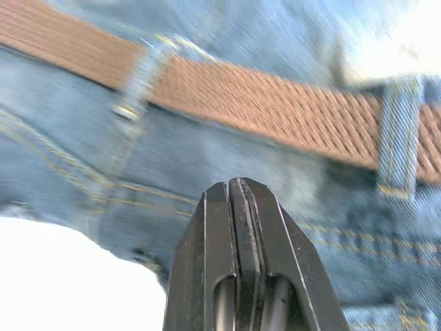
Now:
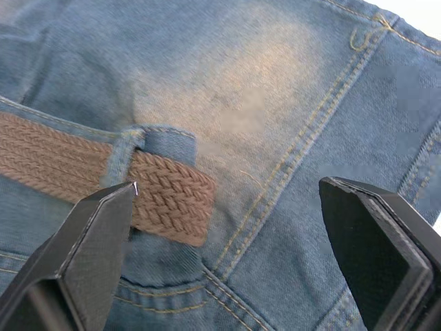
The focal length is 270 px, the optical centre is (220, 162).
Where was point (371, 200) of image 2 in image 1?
on the gripper
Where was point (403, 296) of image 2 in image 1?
on the gripper
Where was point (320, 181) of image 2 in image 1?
on the gripper
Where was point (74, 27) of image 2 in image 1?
out of view
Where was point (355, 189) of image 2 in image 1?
on the gripper
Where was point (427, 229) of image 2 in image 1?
on the gripper
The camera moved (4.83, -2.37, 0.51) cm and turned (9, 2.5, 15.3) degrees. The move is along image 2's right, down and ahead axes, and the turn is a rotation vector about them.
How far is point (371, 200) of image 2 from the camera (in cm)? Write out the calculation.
In image 1: it moves with the camera, so can't triangulate
Estimated depth ≈ 7.3 cm
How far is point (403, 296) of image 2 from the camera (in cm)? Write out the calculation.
In image 1: it moves with the camera, so can't triangulate
Estimated depth ≈ 6.0 cm
